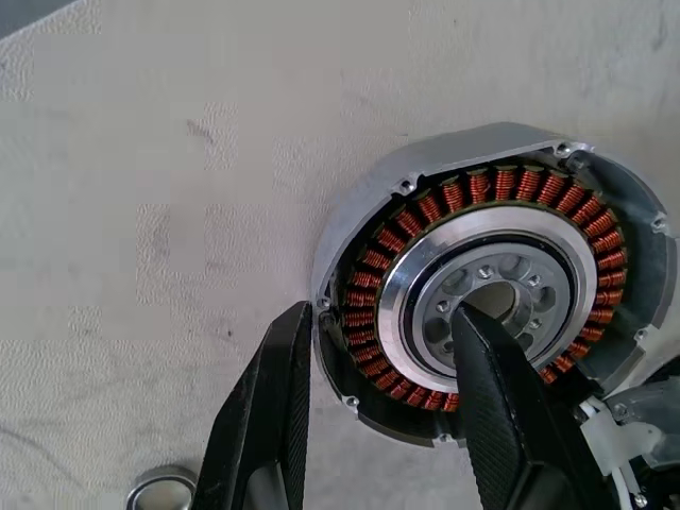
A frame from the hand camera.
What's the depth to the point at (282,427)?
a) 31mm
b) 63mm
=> b)
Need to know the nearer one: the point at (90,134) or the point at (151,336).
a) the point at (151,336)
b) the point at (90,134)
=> b)
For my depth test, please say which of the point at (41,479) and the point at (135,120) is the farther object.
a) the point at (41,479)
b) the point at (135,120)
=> a)
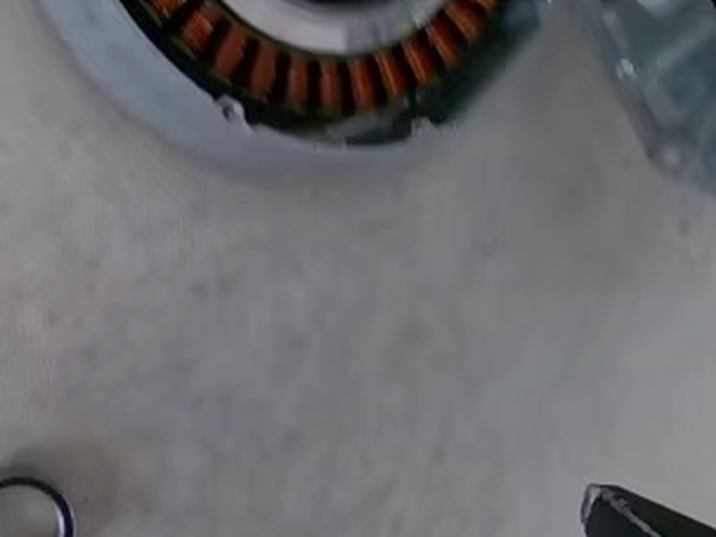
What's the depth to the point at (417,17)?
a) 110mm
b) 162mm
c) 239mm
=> b)
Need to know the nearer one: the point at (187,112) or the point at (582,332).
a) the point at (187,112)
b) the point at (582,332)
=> a)
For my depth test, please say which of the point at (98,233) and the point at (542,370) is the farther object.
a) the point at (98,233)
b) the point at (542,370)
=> b)
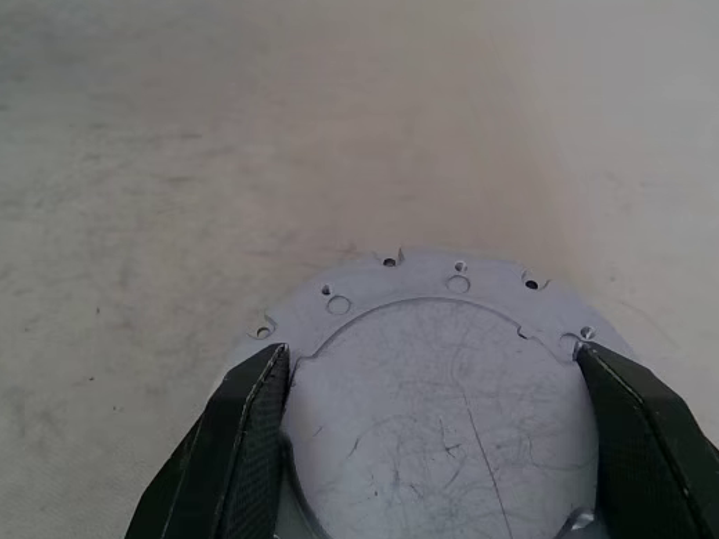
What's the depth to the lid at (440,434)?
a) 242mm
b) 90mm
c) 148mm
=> b)
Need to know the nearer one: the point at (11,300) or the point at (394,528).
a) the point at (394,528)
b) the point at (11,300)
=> a)
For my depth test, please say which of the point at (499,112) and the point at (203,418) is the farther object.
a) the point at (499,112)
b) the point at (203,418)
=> a)
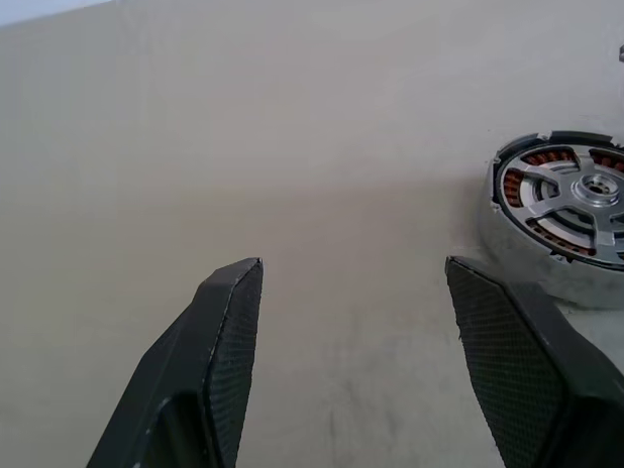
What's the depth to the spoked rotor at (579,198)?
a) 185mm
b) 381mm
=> a)
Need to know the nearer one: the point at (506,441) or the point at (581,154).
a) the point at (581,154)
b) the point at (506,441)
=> b)
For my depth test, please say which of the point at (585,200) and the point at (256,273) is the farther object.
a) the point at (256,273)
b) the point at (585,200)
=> b)
